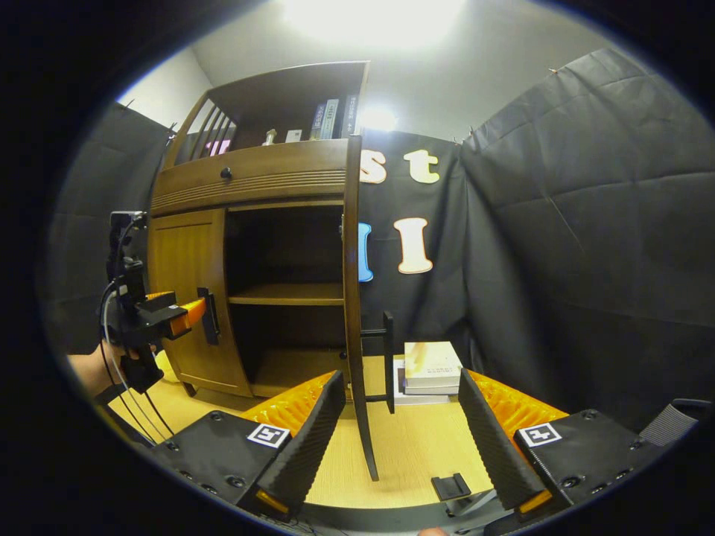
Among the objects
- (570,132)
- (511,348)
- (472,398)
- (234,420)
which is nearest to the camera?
(234,420)

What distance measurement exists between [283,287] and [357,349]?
0.464 metres

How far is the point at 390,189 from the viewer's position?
124.3cm

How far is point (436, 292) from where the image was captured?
3.907 ft

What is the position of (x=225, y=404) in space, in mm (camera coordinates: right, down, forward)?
(-429, 451, 534)

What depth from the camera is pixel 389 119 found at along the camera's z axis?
133.0cm

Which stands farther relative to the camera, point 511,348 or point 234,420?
point 511,348

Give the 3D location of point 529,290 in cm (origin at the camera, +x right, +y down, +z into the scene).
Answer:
(61.8, 9.3, 70.5)

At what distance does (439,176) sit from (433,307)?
84.9cm

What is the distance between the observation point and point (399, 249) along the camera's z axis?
1.215m

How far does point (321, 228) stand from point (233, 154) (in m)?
0.420

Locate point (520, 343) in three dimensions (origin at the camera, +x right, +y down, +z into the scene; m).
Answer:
(0.615, 0.336, 0.726)

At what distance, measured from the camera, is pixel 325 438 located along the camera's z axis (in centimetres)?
9.3

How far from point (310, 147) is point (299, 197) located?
13.4 cm

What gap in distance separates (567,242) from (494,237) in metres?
0.446

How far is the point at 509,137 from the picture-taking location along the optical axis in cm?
72.4

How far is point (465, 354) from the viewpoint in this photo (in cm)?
108.6

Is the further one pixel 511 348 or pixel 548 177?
pixel 511 348

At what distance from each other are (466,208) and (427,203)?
215 mm

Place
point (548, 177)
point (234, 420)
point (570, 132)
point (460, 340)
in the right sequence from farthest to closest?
point (460, 340) → point (548, 177) → point (570, 132) → point (234, 420)

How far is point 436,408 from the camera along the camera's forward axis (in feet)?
1.788

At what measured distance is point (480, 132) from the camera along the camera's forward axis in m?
0.960
